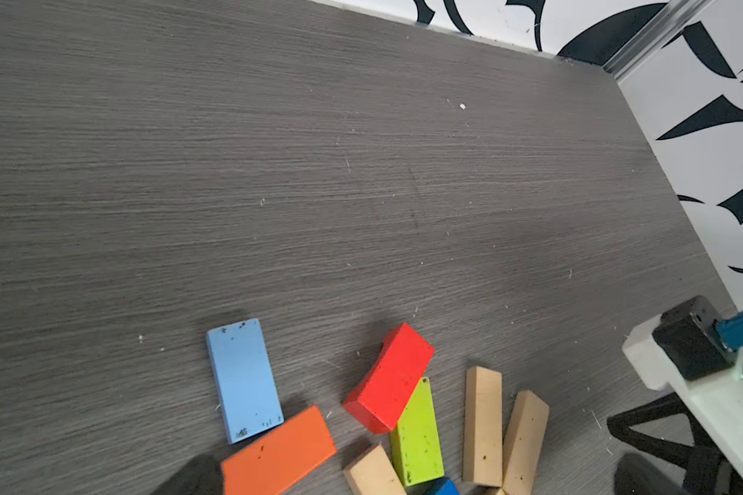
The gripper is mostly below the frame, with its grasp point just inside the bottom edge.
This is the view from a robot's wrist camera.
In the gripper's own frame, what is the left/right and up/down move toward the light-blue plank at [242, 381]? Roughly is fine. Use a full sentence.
The in-plane displacement from the gripper axis to the light-blue plank at [242, 381] amounts to 0.10 meters to the left and 0.08 meters down.

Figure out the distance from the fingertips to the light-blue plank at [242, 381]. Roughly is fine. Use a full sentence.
The separation between the fingertips and the light-blue plank at [242, 381] measures 0.17 meters.

